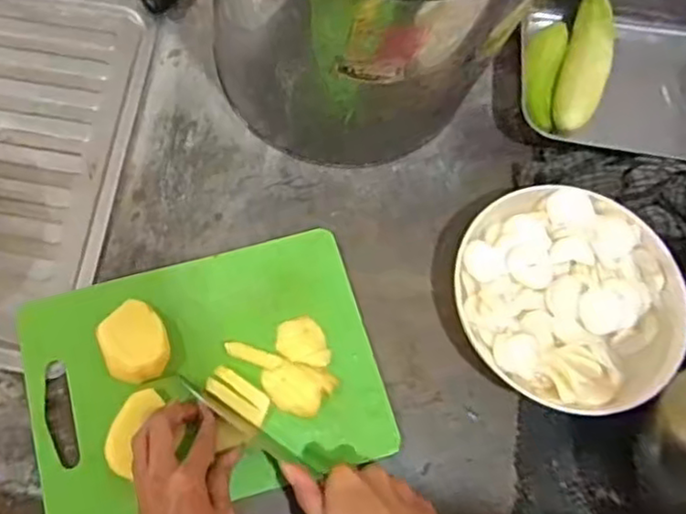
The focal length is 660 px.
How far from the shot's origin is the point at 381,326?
623 millimetres

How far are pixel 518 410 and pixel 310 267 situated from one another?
210 mm

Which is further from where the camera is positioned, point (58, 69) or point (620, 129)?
point (620, 129)

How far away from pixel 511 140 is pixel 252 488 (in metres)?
0.41

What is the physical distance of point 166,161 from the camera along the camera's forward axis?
2.065 ft

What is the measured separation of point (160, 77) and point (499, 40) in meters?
0.33

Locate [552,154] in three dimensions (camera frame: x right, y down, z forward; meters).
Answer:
(0.194, -0.104, 0.678)

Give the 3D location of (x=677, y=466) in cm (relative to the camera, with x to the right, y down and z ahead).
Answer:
(23.9, 14.8, 57.6)

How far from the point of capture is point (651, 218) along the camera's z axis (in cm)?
66.8

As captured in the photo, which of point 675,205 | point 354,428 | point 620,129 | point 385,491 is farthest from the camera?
point 620,129

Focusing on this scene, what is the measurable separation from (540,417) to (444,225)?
176mm

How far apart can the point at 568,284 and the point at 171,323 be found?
346 mm

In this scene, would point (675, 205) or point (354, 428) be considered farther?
point (675, 205)

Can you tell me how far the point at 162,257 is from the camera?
609 millimetres

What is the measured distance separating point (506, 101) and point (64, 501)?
55.0 centimetres

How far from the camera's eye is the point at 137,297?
591 mm

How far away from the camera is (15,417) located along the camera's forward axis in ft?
1.82

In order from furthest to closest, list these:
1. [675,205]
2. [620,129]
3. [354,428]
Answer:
[620,129], [675,205], [354,428]

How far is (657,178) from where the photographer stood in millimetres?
649

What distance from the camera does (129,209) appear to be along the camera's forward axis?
613 mm

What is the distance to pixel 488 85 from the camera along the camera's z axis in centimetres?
69.8

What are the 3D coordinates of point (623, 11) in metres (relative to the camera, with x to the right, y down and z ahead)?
(0.284, -0.260, 0.722)

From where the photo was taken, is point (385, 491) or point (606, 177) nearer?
point (385, 491)
